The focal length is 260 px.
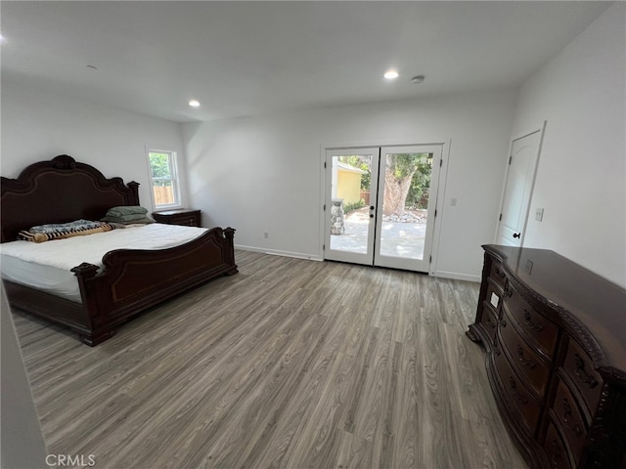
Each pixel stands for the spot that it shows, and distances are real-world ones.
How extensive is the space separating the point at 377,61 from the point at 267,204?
3.00 m

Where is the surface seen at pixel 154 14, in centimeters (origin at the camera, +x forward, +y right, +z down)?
(183, -113, -156)

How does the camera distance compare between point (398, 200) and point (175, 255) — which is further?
point (398, 200)

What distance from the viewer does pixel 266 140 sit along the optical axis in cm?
458

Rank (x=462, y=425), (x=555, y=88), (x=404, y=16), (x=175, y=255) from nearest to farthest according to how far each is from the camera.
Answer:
1. (x=462, y=425)
2. (x=404, y=16)
3. (x=555, y=88)
4. (x=175, y=255)

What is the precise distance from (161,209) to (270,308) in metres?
3.57

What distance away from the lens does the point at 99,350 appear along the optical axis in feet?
7.14

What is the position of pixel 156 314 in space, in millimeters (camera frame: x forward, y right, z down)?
(2760, -1679, 853)

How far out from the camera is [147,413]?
1.61 metres

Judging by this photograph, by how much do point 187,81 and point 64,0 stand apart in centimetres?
137

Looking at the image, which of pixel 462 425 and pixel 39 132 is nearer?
pixel 462 425

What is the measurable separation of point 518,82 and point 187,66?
366 cm

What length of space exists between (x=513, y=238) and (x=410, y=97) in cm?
221

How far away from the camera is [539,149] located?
8.06 feet

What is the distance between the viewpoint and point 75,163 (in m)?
3.72

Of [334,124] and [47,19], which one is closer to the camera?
[47,19]

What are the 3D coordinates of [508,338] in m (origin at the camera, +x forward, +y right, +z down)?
(1.63, 1.24, 0.66)

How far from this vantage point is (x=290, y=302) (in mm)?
3051

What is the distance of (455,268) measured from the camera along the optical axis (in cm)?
377

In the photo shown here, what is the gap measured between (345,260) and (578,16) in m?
3.53

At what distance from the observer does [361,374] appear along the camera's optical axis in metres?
1.95

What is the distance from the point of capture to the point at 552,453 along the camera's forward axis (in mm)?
1170

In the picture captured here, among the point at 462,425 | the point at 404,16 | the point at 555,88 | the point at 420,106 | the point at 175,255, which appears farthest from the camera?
the point at 420,106
